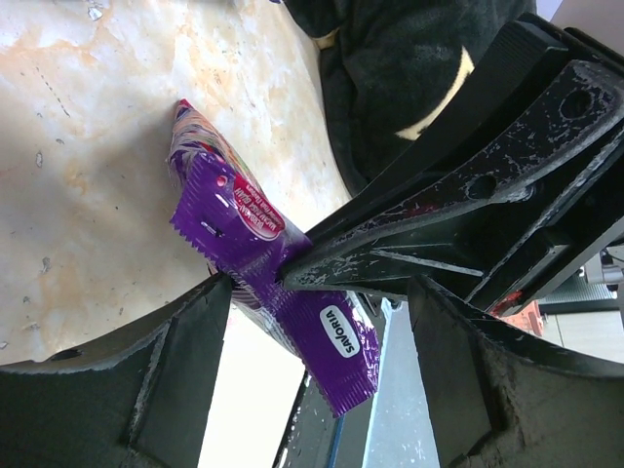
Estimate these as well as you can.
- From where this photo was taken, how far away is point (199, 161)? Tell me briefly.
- About 4.6 inches.
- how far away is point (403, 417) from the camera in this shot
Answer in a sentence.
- It's about 17.8 inches away.
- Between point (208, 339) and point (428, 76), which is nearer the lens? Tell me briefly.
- point (208, 339)
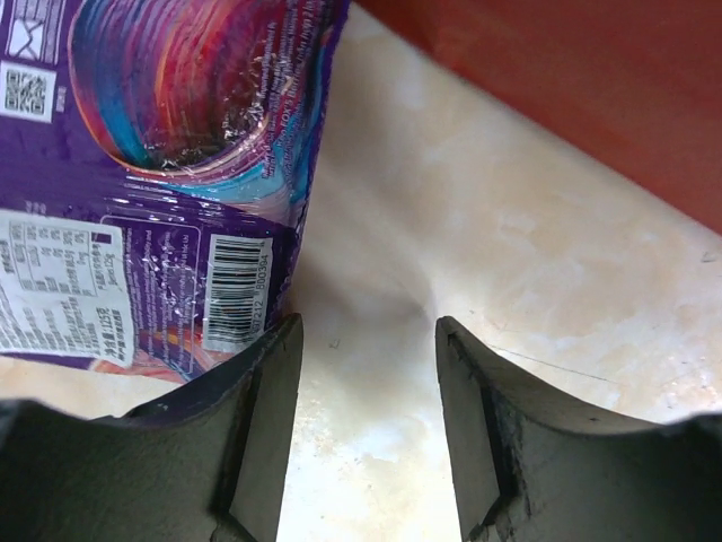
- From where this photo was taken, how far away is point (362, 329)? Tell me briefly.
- About 6.1 inches.
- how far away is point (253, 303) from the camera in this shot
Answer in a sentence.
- It's about 4.6 inches away.
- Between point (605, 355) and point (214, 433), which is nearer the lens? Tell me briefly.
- point (214, 433)
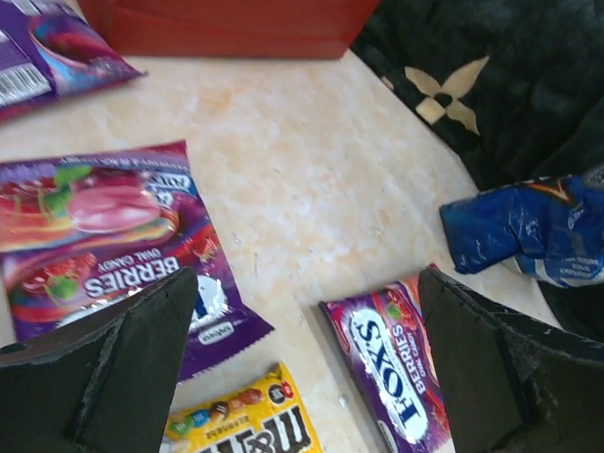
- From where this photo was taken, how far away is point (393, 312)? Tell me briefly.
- About 12.0 inches.
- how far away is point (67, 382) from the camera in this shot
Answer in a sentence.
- It's about 2.8 inches away.
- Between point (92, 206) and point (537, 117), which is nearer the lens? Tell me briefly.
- point (92, 206)
